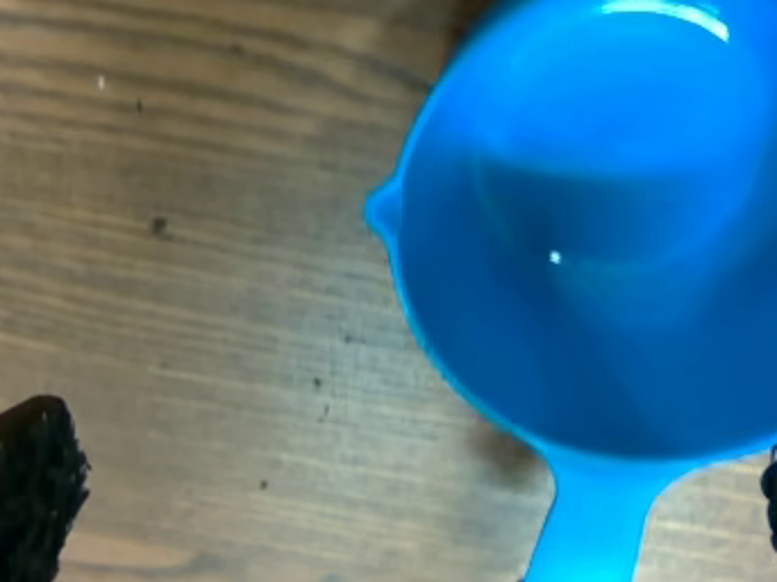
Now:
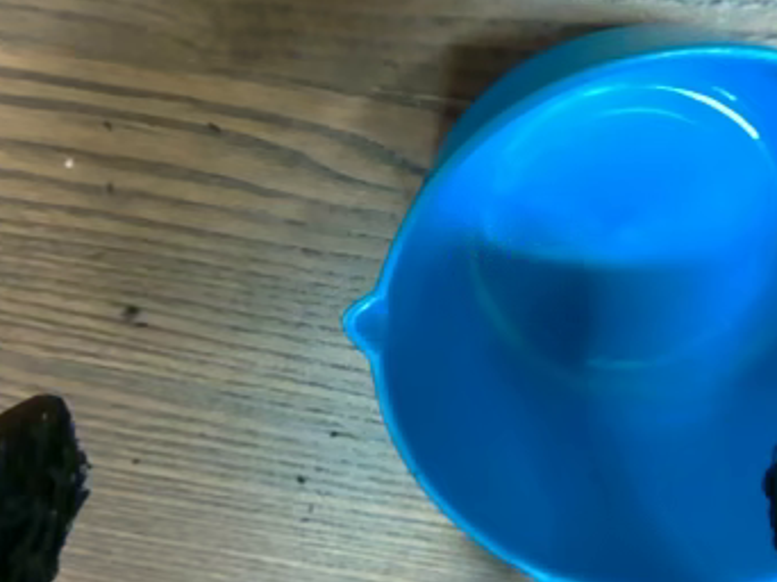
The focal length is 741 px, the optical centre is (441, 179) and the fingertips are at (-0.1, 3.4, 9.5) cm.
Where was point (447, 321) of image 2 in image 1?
[454, 223]
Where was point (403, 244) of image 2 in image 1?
[415, 141]
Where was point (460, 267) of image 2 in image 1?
[465, 170]
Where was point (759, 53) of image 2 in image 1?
out of view
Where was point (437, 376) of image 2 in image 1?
[445, 269]
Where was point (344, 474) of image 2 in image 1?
[357, 377]
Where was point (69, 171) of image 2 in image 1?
[101, 91]
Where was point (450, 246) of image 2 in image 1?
[457, 149]
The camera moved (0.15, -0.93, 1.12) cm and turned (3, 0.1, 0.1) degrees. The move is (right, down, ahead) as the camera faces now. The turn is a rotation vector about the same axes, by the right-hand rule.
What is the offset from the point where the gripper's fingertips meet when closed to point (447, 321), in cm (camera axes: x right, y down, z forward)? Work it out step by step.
In image 1: (454, 223)
Lens distortion: small
Corrected for the turn = (454, 223) rotated by (-3, -0.1, -0.1) degrees = (453, 262)
Shift in y = 262 - 321 = -59 px
Pixels from centre = 262 - 179 = 83 px
Depth = (focal length * move down - pixels from centre * move ahead) / shift = (741 * (-0.93) - 83 * 1.12) / (-59) = (-689.13 - 92.96) / (-59) = -782.09 / (-59) = 13.3 cm
Right of the camera = (x - centre x) * depth / focal length = (447 - 441) * 13.3 / 741 = 0.1 cm
Down from the camera = (y - centre y) * depth / focal length = (321 - 179) * 13.3 / 741 = 2.5 cm
From the fingertips = (right, down, depth) - fingertips = (0.1, 2.5, 13.3) - (-0.1, 3.4, 9.5) = (0.2, -0.9, 3.8) cm
Between the fingers? no
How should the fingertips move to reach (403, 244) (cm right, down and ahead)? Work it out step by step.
In image 1: (415, 141)
Lens distortion: small
Corrected for the turn = (415, 141) rotated by (-3, -0.1, -0.1) degrees = (414, 180)
Shift in y = 180 - 244 = -64 px
Pixels from centre = 180 - 179 = 1 px
Depth = (focal length * move down - pixels from centre * move ahead) / shift = (741 * (-0.93) - 1 * 1.12) / (-64) = (-689.13 - 1.12) / (-64) = -690.25 / (-64) = 10.8 cm
Right of the camera = (x - centre x) * depth / focal length = (403 - 441) * 10.8 / 741 = -0.6 cm
Down from the camera = (y - centre y) * depth / focal length = (244 - 179) * 10.8 / 741 = 0.9 cm
From the fingertips = (right, down, depth) - fingertips = (-0.6, 0.9, 10.8) - (-0.1, 3.4, 9.5) = (-0.5, -2.5, 1.3) cm
Between the fingers? no
